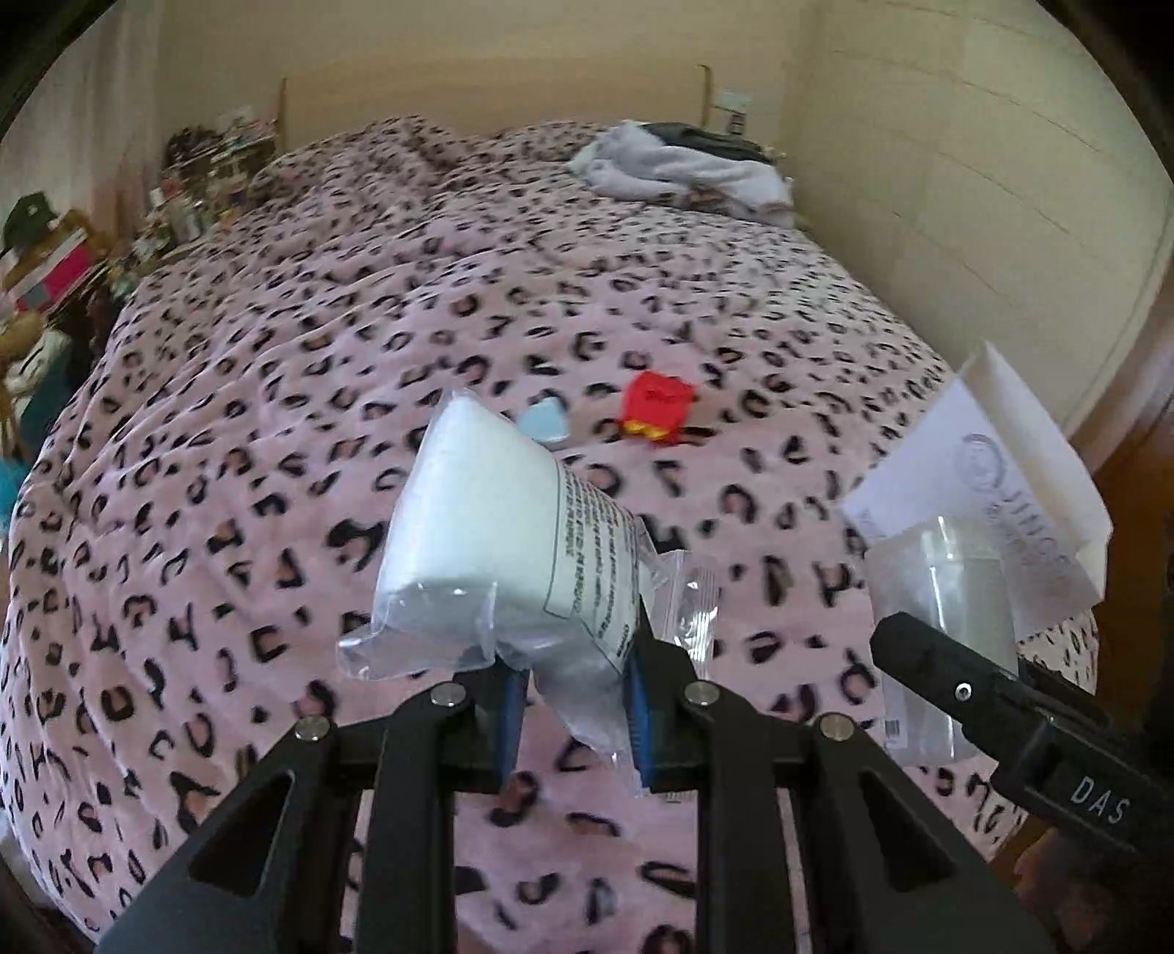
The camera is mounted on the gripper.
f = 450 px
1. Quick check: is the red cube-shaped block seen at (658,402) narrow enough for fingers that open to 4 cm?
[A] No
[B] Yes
[A] No
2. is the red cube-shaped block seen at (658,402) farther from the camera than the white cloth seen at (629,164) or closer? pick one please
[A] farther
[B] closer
[B] closer
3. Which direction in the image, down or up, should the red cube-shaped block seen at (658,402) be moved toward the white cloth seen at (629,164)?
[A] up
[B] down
[A] up
